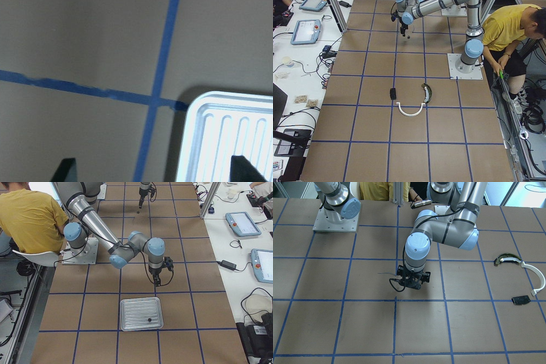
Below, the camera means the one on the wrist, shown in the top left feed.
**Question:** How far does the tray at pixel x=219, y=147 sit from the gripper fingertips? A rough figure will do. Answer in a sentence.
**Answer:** The separation between the fingertips and the tray at pixel x=219, y=147 measures 6in.

